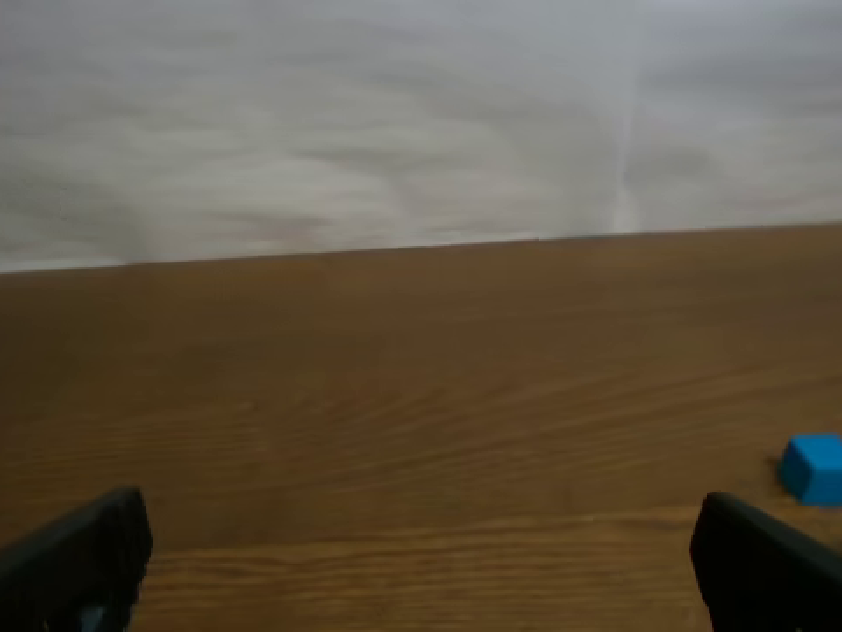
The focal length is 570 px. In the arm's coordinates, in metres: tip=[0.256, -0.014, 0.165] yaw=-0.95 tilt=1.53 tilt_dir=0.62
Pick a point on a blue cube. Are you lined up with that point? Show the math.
Blue cube: at (821, 466)
Going straight down, the gripper lands: below the image
Gap right in the image ≈ 0.206 m
Gap up in the image ≈ 0.177 m
Image right, in the arm's axes = (cos(yaw), sin(yaw)) = (cos(-0.95), sin(-0.95)) = (0.582, -0.813)
Image up, in the arm's axes = (-sin(yaw), cos(yaw)) = (0.813, 0.582)
Move = gap right × image right + gap up × image up = 0.206 × (0.582, -0.813) + 0.177 × (0.813, 0.582) = (0.264, -0.064) m
Target = tip + move = (0.256, -0.014) + (0.264, -0.064) = (0.520, -0.078) m
Distance to move = √(0.264² + (-0.064)²) = 0.272 m
Lined up (within 0.02 m)? 0.272 ≥ 0.02, so no
